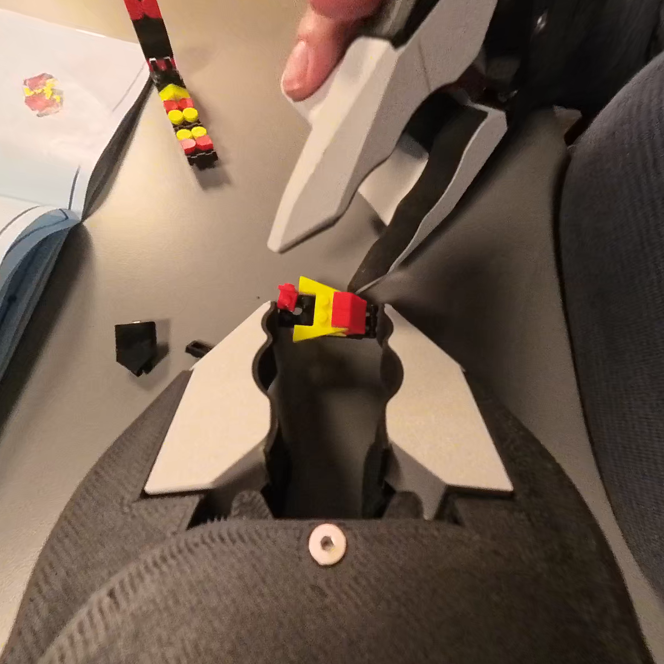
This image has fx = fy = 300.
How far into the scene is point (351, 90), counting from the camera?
Roughly 3.4 in

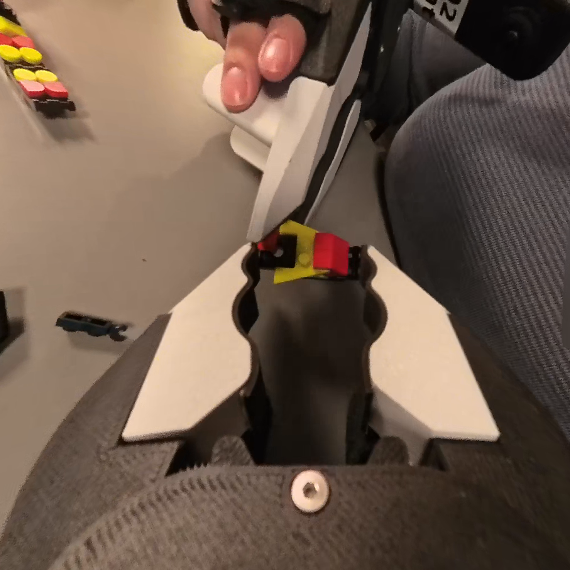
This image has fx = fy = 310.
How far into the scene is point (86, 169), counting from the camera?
Roughly 6.3 in

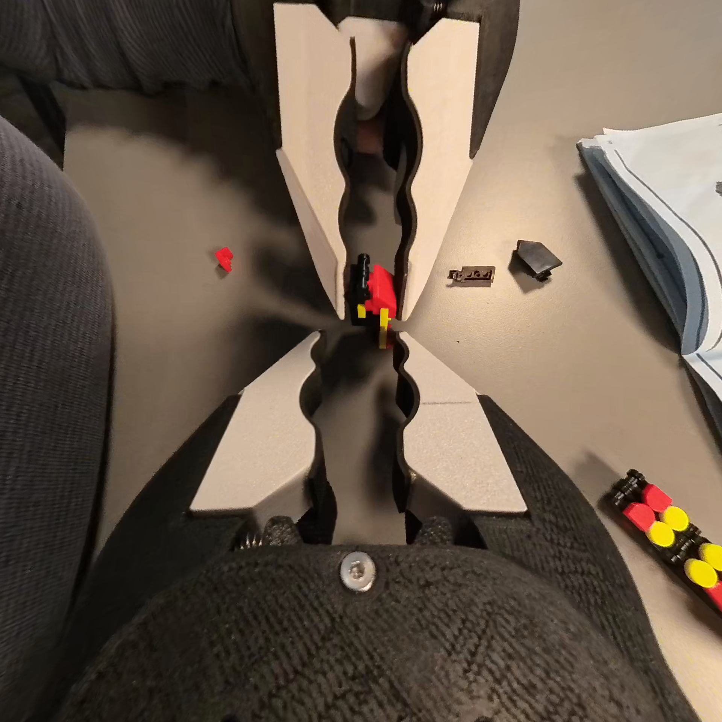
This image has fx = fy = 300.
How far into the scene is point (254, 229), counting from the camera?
Roughly 7.5 in

